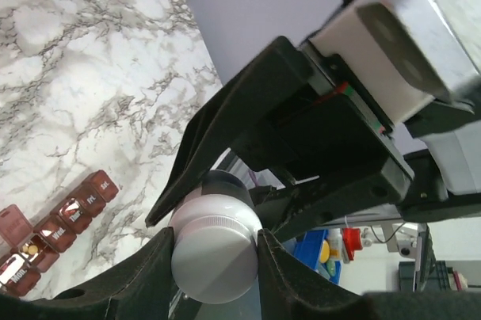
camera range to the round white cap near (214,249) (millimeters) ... 135
